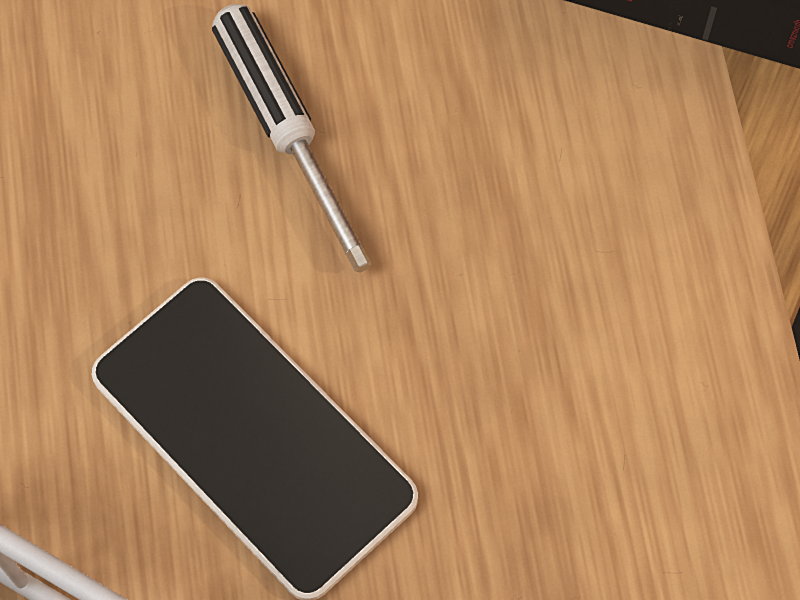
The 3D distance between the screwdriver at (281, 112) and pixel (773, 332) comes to 24.9 centimetres.
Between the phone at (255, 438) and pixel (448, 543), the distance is 9.7 centimetres.
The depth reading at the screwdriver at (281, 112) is 88.8 centimetres.
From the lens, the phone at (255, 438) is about 84.2 centimetres away.
